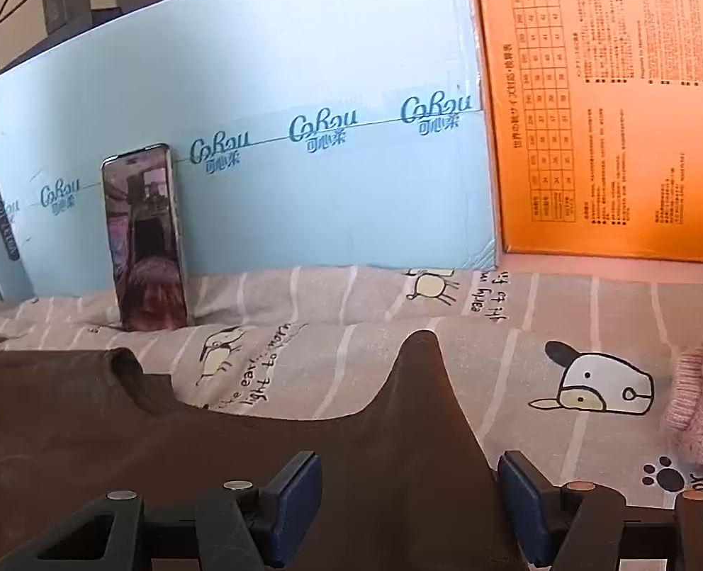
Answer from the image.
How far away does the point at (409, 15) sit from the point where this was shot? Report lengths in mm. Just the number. 358
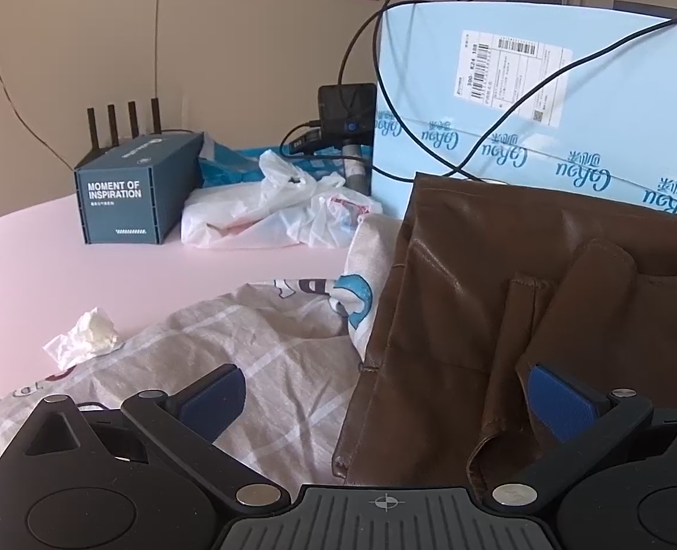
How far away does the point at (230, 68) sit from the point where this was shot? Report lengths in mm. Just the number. 1676
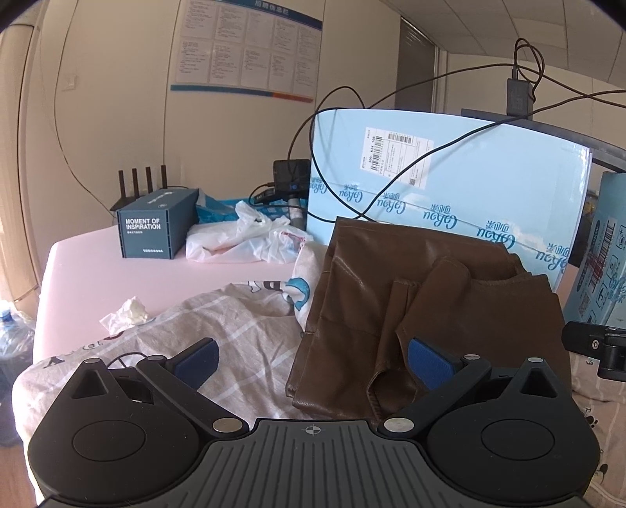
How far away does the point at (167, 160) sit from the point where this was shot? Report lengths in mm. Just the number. 1528
